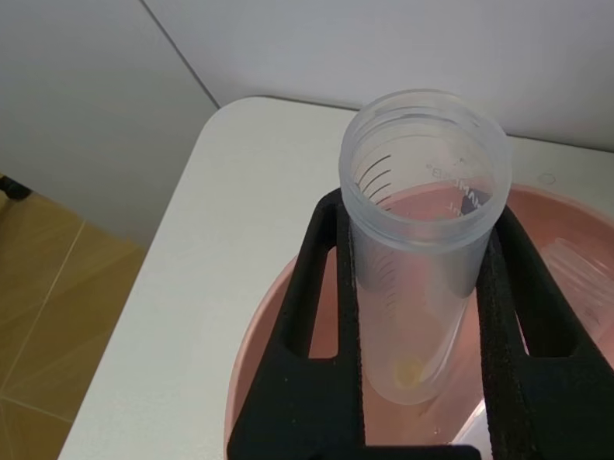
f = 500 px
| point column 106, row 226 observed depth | 32.1 in |
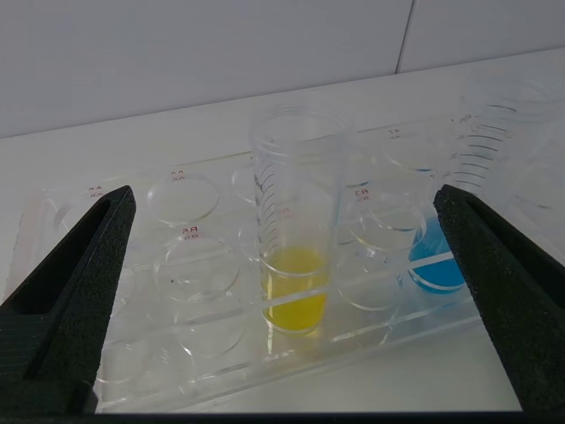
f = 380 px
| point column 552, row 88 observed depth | 14.7 in |
